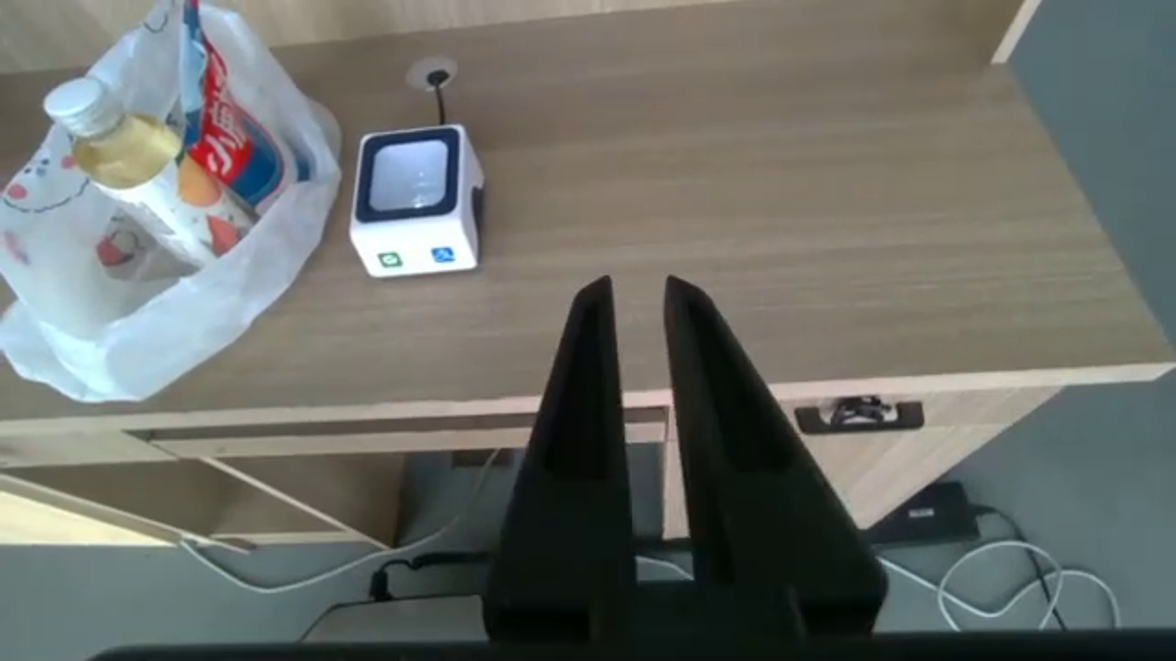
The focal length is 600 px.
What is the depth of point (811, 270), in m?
0.47
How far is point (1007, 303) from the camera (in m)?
0.45
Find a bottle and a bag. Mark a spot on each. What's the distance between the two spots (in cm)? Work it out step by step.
Bottle: at (136, 164), depth ≈ 43.6 cm
Bag: at (103, 311), depth ≈ 45.9 cm
Offset in the image plane ≈ 11.6 cm
Depth offset = 45.9 − 43.6 = 2.3 cm
Straight-line distance = √(offset in the image plane² + depth offset²) = √(11.6² + 2.3²) = 11.8 cm
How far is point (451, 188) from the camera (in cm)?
47.9
